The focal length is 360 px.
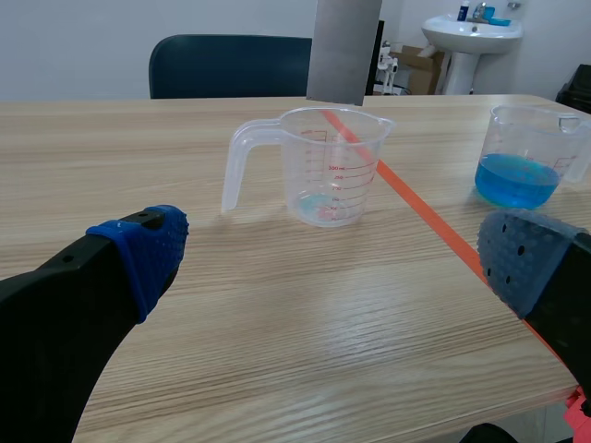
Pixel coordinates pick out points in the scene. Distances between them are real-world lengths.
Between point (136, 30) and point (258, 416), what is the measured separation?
39.60 inches

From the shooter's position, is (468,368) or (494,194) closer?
(468,368)

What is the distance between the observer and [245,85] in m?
0.71

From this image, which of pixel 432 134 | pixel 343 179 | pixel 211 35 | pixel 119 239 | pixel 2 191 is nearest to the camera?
pixel 119 239

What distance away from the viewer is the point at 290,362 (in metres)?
0.21

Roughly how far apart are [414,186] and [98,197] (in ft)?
1.09

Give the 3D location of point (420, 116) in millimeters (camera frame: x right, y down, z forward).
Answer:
(213, -195, 632)

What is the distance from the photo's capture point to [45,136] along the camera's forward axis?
0.46 m

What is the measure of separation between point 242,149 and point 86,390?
25.6 centimetres

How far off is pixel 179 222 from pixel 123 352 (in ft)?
0.48

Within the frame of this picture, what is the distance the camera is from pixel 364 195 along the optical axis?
331mm

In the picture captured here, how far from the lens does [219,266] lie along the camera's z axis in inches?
11.04

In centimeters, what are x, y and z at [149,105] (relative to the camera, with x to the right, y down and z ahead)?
(-24.2, -19.8, 58.4)

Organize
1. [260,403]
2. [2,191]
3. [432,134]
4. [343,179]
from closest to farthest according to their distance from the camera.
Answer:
[260,403] → [343,179] → [2,191] → [432,134]

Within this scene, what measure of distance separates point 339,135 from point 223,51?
0.48m

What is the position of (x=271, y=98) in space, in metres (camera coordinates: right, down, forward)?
(-0.049, -0.236, 0.660)

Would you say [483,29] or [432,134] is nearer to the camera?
[432,134]

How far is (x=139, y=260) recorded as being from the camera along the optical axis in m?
0.09

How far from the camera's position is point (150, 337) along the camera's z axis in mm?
222

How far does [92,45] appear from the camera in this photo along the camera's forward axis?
2.860ft

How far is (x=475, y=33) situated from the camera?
4.776 feet

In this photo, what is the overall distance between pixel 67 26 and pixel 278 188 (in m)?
0.80
